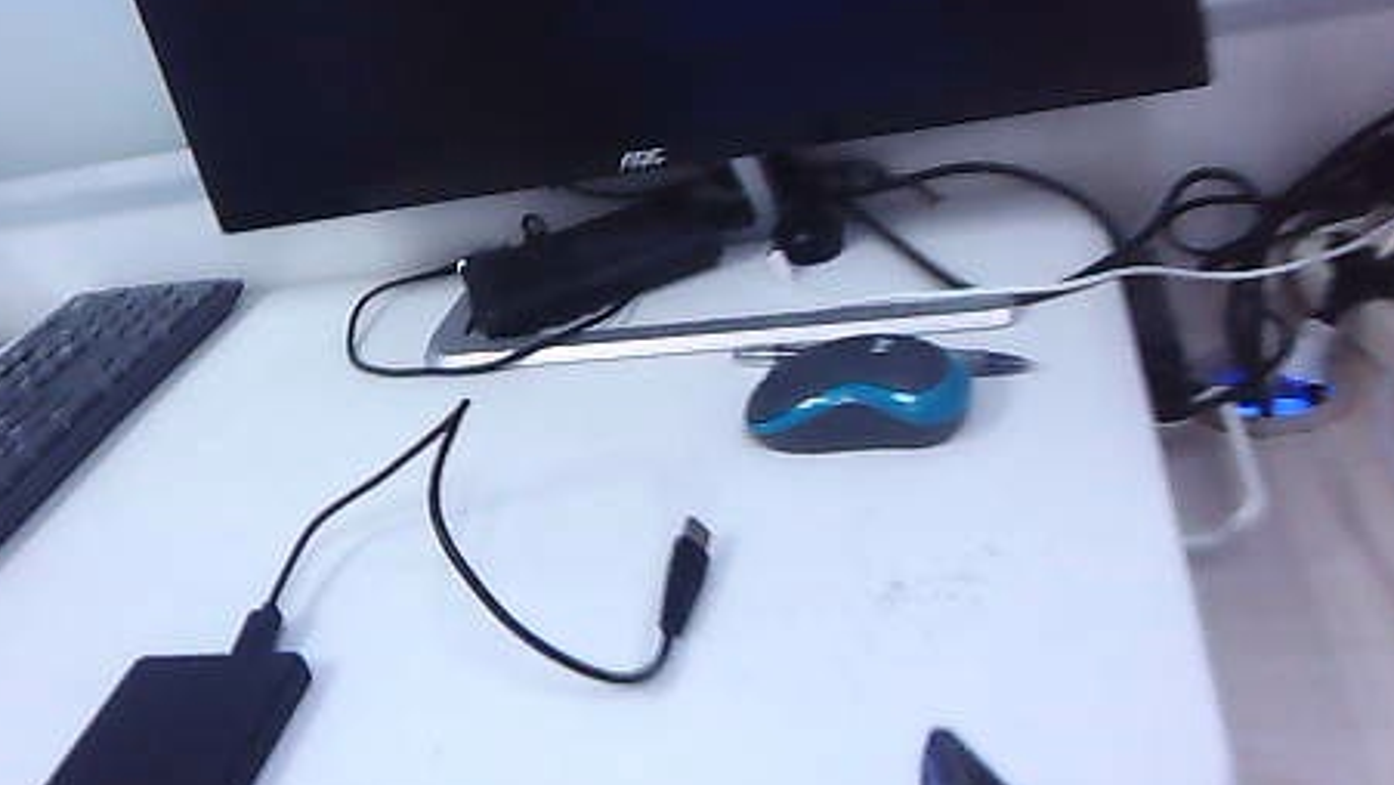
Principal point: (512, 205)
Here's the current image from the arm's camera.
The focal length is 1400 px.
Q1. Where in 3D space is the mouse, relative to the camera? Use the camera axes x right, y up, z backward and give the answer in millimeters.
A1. (146, -79, -590)

